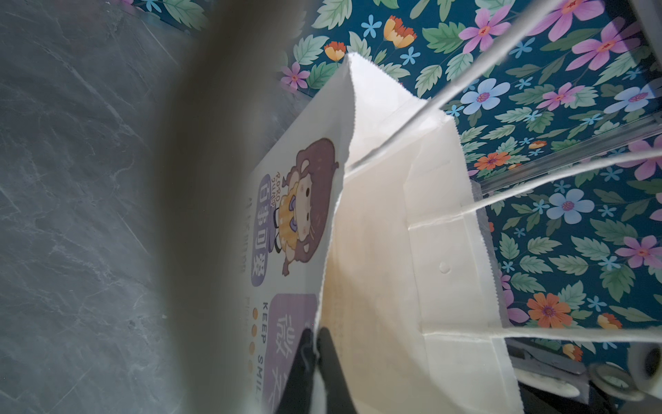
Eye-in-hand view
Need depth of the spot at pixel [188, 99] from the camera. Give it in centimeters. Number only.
36
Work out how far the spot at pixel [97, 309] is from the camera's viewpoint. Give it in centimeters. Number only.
25
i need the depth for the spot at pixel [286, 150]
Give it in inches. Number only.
7
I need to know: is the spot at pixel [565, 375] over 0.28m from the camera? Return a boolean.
false
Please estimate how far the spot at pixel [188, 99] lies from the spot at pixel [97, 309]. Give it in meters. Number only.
0.29
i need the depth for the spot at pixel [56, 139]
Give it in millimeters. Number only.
271
